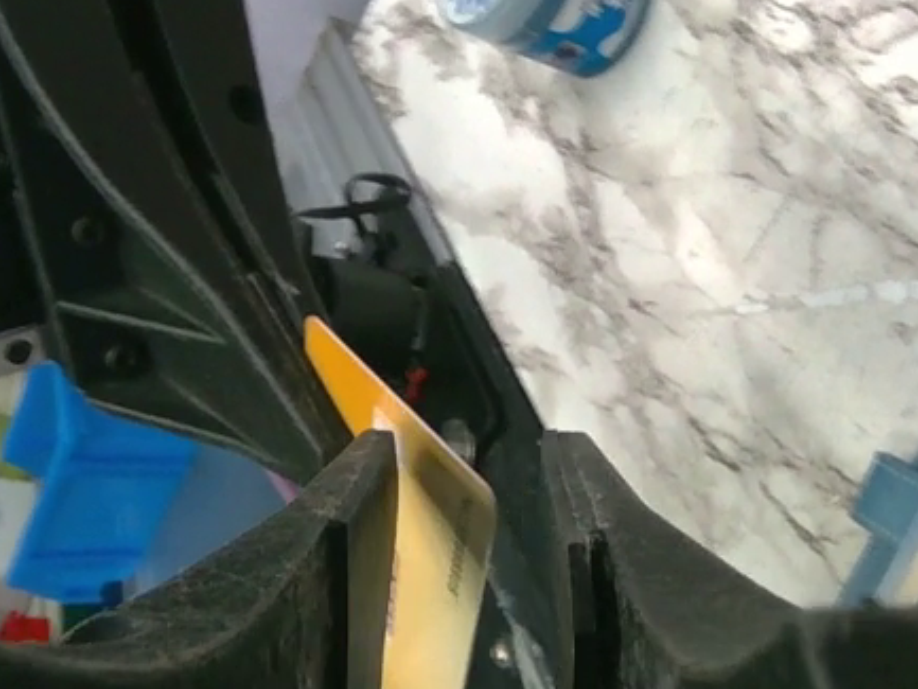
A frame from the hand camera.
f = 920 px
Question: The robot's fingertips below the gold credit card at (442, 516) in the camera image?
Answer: No.

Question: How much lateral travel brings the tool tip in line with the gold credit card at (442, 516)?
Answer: 5 millimeters left, approximately.

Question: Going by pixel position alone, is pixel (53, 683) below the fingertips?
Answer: Yes.

